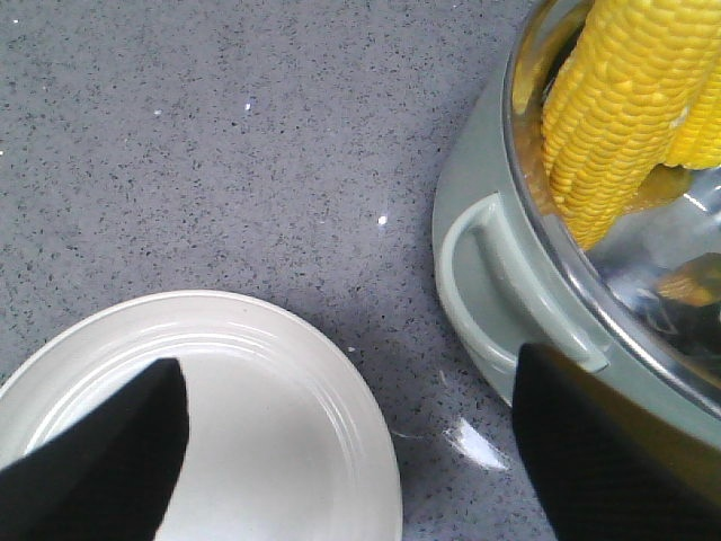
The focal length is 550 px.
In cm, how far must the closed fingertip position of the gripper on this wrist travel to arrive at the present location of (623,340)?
10.8

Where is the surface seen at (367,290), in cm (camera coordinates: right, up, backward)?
(1.3, -2.5, -32.3)

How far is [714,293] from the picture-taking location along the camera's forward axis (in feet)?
0.96

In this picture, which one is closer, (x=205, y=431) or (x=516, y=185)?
(x=516, y=185)

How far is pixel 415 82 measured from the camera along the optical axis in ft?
1.27

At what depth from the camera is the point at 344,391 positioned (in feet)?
0.91

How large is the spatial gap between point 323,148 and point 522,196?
18.4 centimetres

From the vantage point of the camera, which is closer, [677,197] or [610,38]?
[610,38]

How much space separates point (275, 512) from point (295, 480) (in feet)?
0.05

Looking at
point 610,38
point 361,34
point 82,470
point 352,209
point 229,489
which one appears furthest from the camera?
point 361,34

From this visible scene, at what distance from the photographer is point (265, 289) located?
319 mm

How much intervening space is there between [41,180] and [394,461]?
260 millimetres

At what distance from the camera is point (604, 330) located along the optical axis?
0.18m

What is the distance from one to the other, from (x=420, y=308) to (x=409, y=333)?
0.054 ft

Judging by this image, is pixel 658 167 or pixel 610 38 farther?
pixel 658 167

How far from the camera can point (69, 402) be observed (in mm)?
273

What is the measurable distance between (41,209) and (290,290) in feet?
0.51

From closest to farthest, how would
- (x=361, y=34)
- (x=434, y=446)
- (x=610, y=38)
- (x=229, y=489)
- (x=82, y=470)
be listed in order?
1. (x=82, y=470)
2. (x=610, y=38)
3. (x=229, y=489)
4. (x=434, y=446)
5. (x=361, y=34)

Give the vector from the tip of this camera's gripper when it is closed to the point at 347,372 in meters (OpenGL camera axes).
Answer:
(0.000, -0.032, -0.155)

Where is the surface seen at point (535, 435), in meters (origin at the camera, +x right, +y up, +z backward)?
(0.035, -0.035, -0.104)

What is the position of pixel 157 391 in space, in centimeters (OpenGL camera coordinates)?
(-3.3, -2.5, -9.7)

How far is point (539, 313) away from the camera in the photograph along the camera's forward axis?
203mm

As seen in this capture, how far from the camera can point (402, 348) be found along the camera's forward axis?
1.019 ft

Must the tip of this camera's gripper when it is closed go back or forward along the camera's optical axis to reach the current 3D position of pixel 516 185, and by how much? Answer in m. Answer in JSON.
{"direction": "forward", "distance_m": 0.082}

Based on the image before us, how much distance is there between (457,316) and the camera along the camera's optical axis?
191 millimetres

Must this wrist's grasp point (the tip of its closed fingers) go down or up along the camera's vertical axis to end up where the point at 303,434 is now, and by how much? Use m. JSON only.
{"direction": "down", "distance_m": 0.063}

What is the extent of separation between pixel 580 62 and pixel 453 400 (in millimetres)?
181
